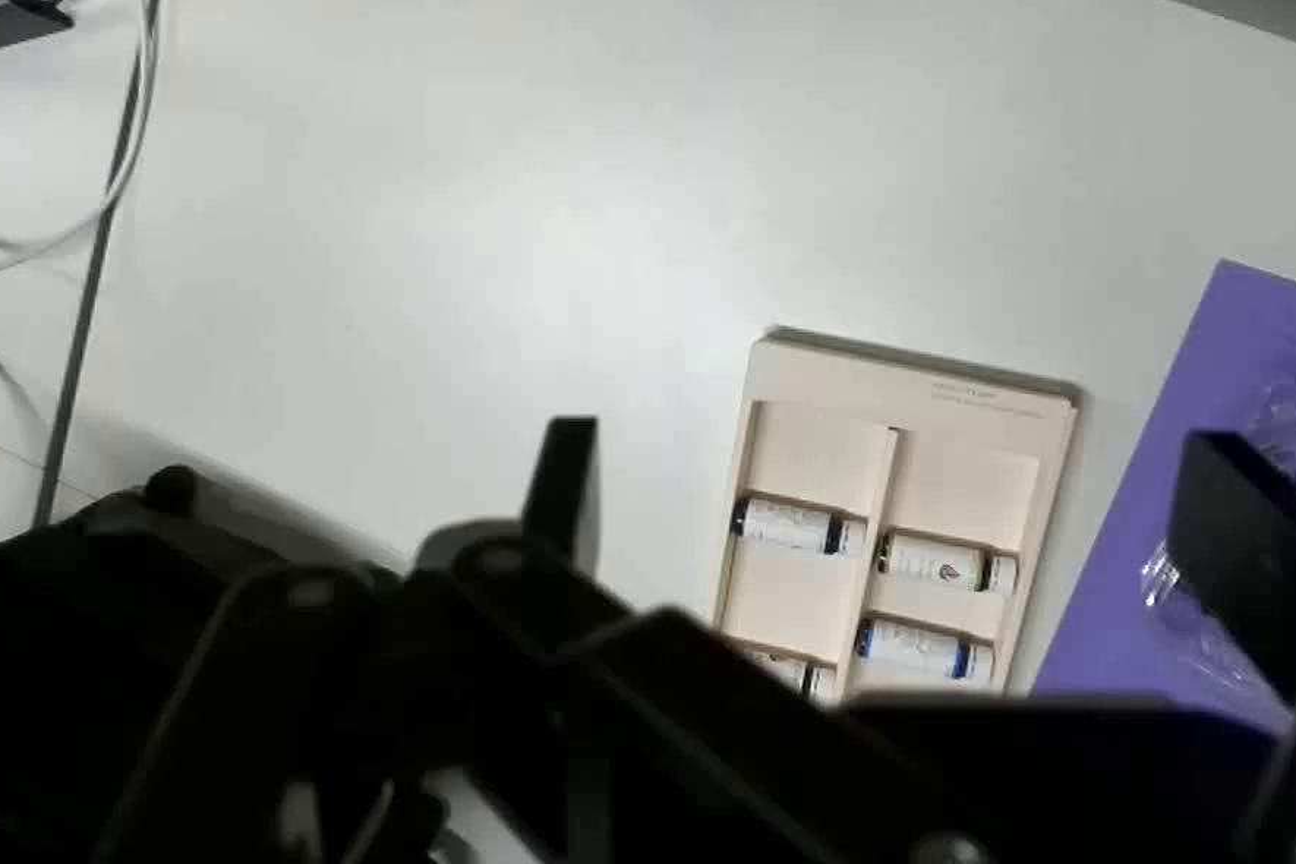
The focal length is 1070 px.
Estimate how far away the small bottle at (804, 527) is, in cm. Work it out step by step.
Physical size ~ 8.2 cm
Endpoints: (732, 514), (865, 539)
Size in pixels = sqrt((865 - 732)**2 + (539 - 514)**2) = 135 px
Distance from the camera = focal length * physical size / size in pixels = 1070 * 8.2 / 135 = 65.0 cm
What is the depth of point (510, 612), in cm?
10.7
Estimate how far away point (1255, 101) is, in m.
0.57
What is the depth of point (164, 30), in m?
0.71
